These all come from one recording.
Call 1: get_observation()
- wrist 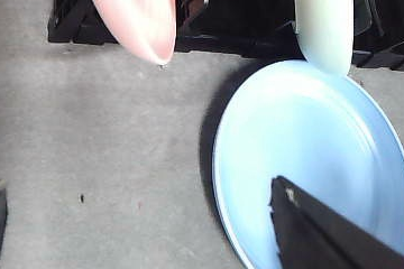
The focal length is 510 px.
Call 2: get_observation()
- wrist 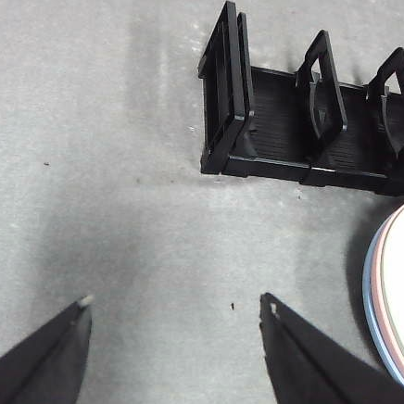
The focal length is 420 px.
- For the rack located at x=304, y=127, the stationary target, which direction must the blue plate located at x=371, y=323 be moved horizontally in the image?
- Left
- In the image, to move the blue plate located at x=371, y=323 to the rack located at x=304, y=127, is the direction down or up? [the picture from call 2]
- Up
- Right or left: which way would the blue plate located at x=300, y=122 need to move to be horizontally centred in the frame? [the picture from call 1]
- Left
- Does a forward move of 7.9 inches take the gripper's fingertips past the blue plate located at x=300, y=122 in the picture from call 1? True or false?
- False
